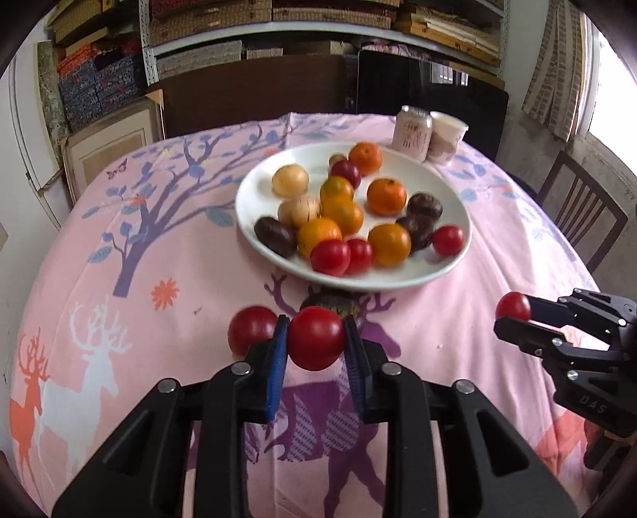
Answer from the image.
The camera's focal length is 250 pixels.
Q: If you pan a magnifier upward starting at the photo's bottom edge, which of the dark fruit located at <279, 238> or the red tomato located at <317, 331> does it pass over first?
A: the red tomato
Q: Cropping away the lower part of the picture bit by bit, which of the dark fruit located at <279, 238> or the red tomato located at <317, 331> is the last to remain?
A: the dark fruit
